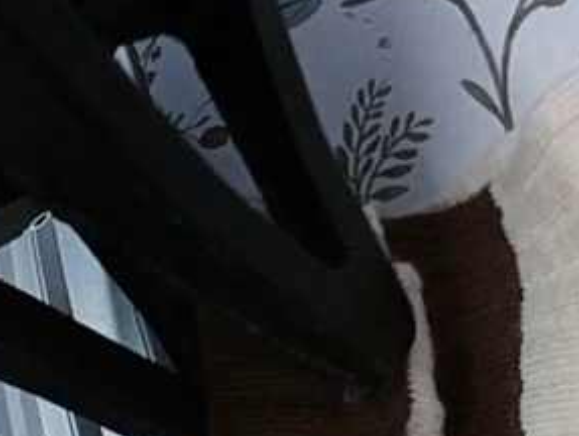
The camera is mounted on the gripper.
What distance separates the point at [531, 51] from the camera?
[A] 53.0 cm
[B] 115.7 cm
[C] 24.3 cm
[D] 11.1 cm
D
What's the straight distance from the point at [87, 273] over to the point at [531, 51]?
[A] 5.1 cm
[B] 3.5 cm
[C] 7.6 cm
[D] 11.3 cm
D
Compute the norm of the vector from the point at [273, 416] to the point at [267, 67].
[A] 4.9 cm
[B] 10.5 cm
A
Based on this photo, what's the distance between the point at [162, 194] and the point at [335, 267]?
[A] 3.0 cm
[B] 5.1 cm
A
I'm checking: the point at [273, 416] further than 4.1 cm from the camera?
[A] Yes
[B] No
A
